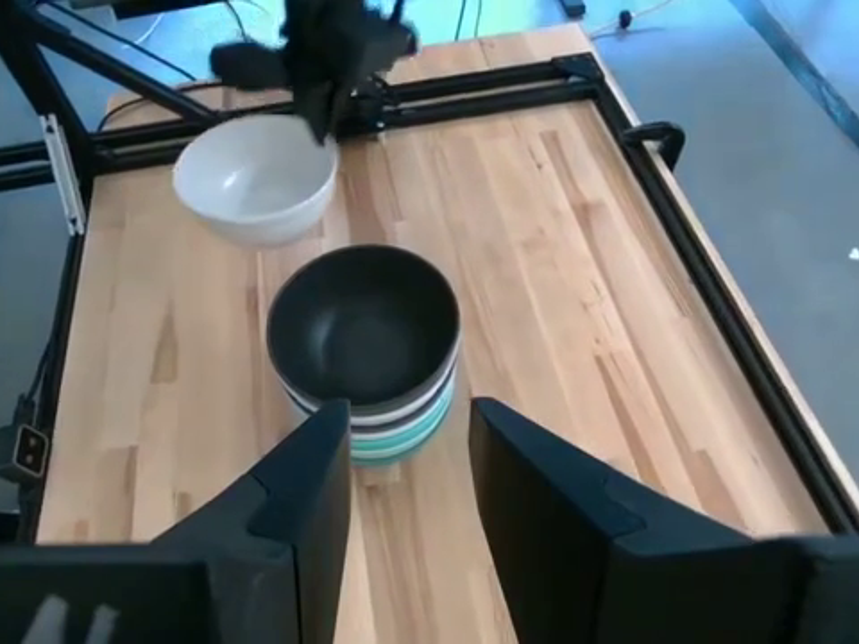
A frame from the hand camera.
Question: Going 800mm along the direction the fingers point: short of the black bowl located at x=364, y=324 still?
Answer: no

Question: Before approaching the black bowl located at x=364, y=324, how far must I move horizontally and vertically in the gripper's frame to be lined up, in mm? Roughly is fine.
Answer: left: 9mm / down: 127mm

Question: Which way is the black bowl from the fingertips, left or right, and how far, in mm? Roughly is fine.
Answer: left: 9mm

